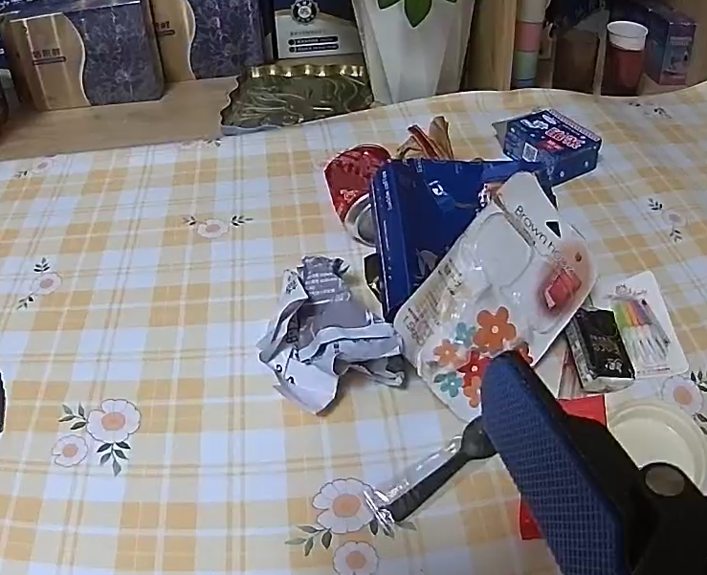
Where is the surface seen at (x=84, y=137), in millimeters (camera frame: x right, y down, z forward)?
(-376, -207, 747)

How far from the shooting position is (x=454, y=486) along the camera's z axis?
1.194ft

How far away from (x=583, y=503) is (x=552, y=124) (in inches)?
24.39

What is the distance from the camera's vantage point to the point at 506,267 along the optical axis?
407 millimetres

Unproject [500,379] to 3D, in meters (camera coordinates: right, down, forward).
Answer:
(0.030, 0.019, 0.114)

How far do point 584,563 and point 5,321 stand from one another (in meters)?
0.499

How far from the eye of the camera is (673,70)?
0.846 metres

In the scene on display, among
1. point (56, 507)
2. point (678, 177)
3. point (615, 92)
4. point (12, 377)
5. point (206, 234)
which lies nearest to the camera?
point (56, 507)

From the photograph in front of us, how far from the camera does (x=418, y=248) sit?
0.424 metres

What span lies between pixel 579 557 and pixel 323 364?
0.306 meters

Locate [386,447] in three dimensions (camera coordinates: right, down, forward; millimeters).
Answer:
(24, 107, 386)

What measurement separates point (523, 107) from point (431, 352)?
46.3 centimetres

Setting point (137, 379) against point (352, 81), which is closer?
point (137, 379)

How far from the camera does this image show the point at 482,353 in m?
0.404

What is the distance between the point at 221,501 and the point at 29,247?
1.129 feet

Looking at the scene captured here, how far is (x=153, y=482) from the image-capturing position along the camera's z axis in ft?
1.171

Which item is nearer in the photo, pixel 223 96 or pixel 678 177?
pixel 678 177

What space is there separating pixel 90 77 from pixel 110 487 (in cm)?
67.2

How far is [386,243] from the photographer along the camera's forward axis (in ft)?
1.405

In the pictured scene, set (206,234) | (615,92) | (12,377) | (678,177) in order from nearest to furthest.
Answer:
(12,377) → (206,234) → (678,177) → (615,92)

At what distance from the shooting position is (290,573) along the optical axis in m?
0.320

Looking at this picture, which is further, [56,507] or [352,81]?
[352,81]

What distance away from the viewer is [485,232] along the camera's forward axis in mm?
403
